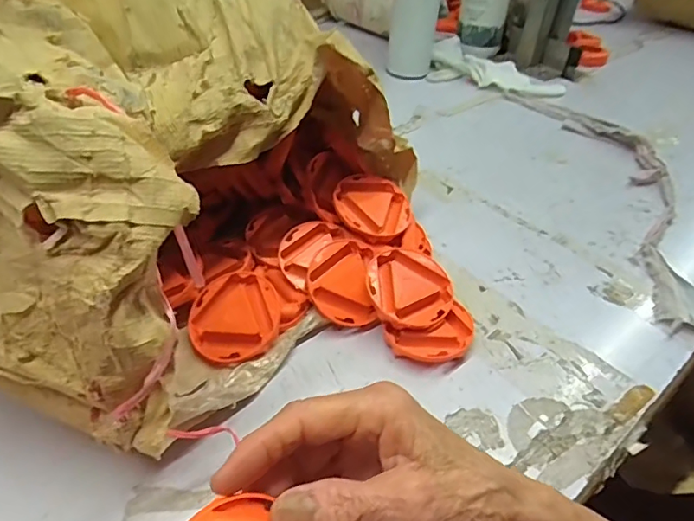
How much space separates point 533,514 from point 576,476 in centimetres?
9.7

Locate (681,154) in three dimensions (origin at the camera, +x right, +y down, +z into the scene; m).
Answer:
(0.572, -0.181, 0.880)

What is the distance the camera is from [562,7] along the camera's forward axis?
79.5 centimetres

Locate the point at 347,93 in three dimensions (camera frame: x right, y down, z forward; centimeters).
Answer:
(0.0, -12.9, 40.0)

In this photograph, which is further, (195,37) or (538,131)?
(538,131)

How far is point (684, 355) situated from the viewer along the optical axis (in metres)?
0.370

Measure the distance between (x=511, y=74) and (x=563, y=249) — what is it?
421mm

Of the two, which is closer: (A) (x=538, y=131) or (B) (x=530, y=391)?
(B) (x=530, y=391)

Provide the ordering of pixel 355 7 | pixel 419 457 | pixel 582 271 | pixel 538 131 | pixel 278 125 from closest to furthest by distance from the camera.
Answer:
pixel 419 457 → pixel 278 125 → pixel 582 271 → pixel 538 131 → pixel 355 7

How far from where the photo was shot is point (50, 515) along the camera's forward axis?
0.269 metres

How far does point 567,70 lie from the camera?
82.3cm

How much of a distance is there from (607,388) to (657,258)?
0.519ft

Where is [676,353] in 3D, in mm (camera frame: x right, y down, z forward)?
(238, 67, 373)

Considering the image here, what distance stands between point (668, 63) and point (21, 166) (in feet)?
3.483

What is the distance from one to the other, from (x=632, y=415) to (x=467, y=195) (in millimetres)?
266

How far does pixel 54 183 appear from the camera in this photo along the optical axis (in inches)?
7.73

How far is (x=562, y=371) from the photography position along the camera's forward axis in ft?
1.166

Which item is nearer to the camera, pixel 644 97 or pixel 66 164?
pixel 66 164

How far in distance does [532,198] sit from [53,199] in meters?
0.471

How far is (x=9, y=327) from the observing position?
0.751ft

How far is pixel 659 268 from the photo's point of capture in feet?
1.430

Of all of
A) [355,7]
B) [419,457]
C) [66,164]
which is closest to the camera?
[66,164]

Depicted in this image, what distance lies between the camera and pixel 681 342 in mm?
380
